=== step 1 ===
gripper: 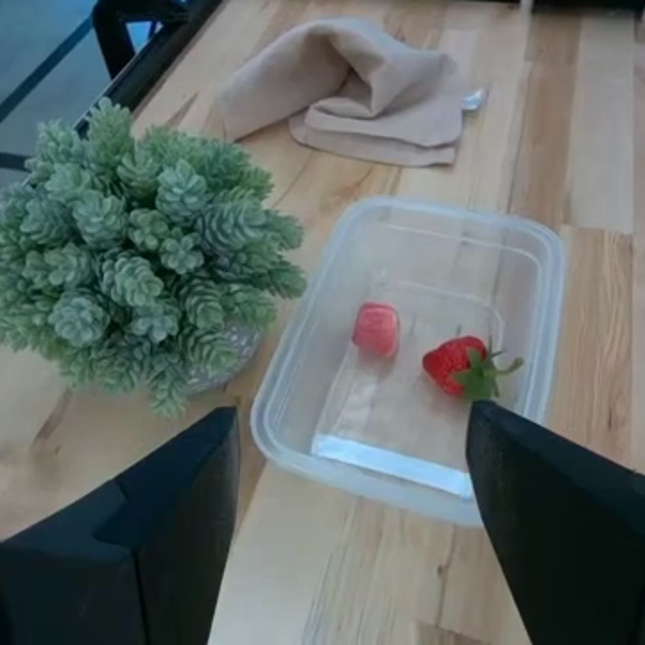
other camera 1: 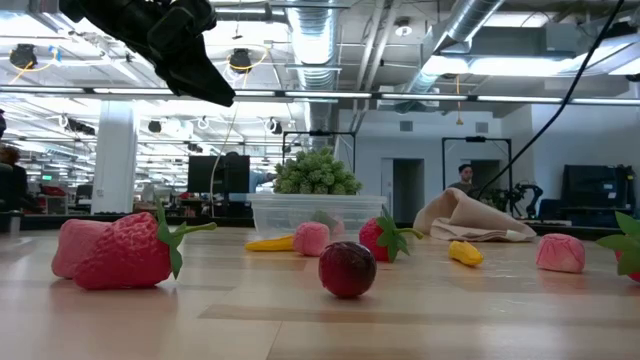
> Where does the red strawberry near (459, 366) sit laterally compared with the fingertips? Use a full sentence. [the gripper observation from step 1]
The arm's lateral step to align the jaws with the red strawberry near (459, 366) is 0.073 m right.
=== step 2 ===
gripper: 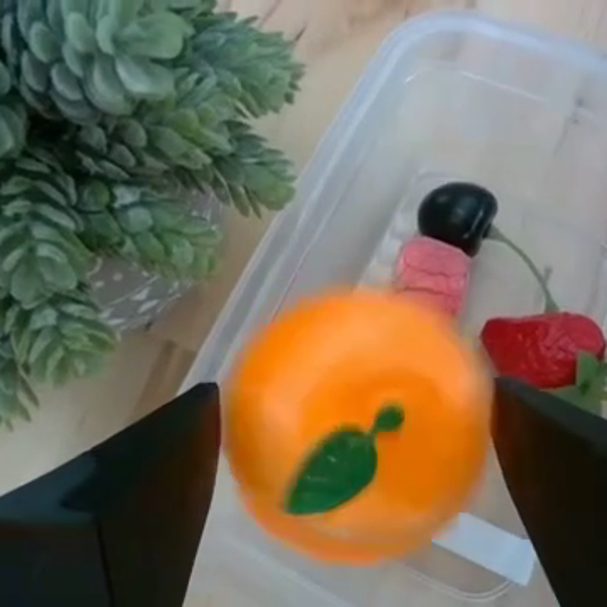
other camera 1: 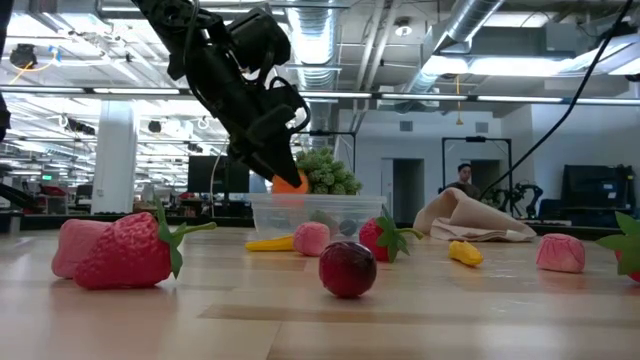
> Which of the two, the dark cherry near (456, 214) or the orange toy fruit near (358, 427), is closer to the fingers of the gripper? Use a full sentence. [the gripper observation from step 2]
Of the dark cherry near (456, 214) and the orange toy fruit near (358, 427), the one closer to the gripper's fingertips is the orange toy fruit.
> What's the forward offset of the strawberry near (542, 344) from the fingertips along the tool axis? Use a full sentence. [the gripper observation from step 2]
Looking down the gripper's axis, the fingertips are behind the strawberry near (542, 344) by 0.045 m.
